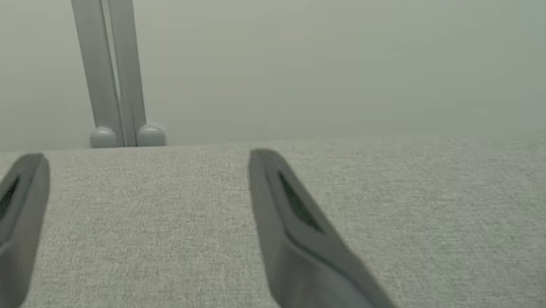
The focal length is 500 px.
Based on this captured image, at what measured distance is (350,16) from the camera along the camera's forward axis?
63.5 centimetres

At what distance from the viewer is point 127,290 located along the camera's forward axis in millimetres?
241

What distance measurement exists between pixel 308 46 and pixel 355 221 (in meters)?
0.386

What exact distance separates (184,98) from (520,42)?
402 millimetres

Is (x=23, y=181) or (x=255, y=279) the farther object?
(x=255, y=279)

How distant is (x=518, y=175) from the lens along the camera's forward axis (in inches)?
14.09

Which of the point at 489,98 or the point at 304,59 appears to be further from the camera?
the point at 489,98

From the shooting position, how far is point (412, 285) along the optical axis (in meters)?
0.262

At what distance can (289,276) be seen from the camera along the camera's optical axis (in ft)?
0.288

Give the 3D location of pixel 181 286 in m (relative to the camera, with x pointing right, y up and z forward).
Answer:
(-0.045, -0.065, 0.247)

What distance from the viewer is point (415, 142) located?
15.70 inches

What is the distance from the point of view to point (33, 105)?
0.646 m

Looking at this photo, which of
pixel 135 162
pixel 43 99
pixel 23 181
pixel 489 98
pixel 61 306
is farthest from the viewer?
pixel 489 98

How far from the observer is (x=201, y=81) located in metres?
0.659

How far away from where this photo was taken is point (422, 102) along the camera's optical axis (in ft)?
2.310

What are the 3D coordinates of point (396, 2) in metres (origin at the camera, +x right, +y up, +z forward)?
(0.138, 0.176, 0.633)

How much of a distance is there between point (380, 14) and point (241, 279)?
46.6 centimetres

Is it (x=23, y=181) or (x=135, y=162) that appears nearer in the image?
(x=23, y=181)

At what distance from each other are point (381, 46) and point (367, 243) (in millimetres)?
420

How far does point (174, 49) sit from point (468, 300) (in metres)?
0.472

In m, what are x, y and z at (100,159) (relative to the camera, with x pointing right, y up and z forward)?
(-0.127, -0.005, 0.361)

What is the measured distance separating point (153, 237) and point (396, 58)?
0.473m

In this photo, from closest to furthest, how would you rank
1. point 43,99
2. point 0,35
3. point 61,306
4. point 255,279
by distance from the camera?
point 61,306, point 255,279, point 0,35, point 43,99
